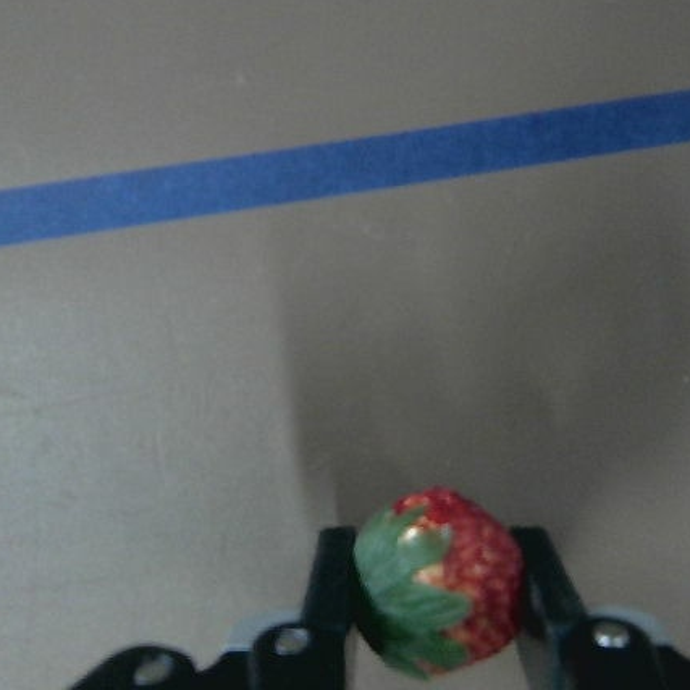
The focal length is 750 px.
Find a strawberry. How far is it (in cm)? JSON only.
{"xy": [438, 564], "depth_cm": 12.8}
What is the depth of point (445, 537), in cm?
13.1
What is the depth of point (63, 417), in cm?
14.8
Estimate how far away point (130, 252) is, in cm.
14.3
